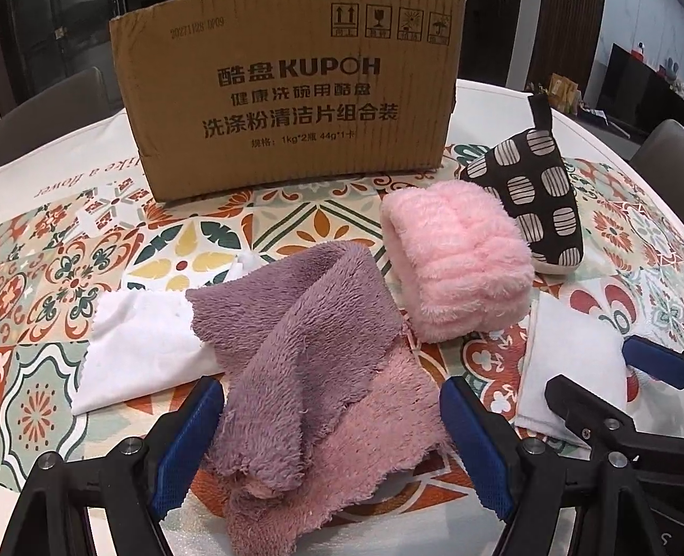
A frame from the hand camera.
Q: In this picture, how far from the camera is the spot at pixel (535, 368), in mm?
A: Approximately 139mm.
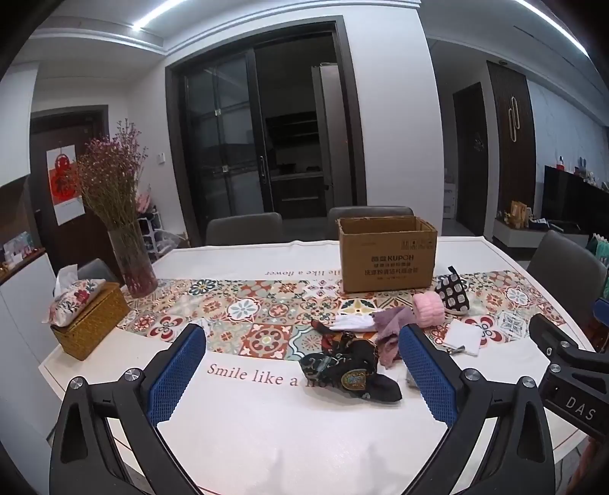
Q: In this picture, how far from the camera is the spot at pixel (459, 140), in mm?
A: Approximately 2738mm.
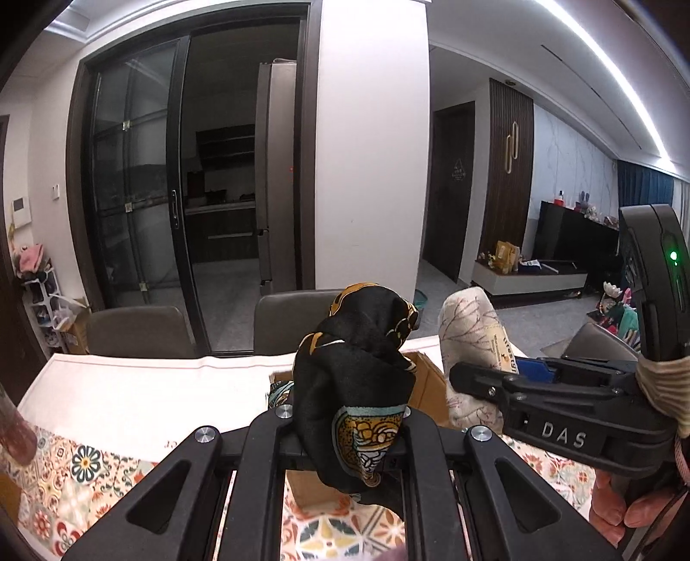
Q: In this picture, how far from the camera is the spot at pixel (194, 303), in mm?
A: Approximately 1442mm.
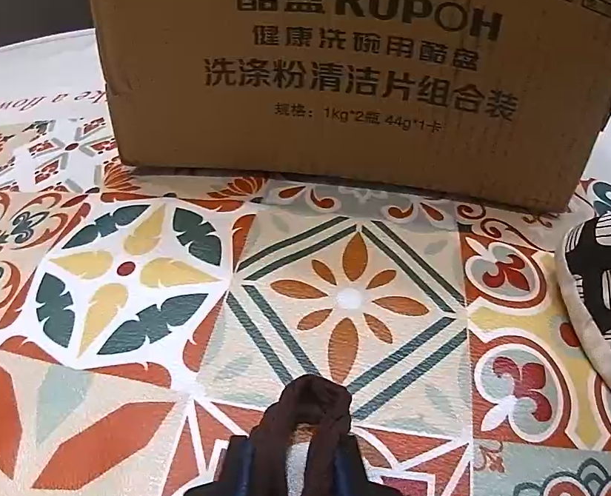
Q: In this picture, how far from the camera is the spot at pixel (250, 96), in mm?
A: Approximately 194mm.
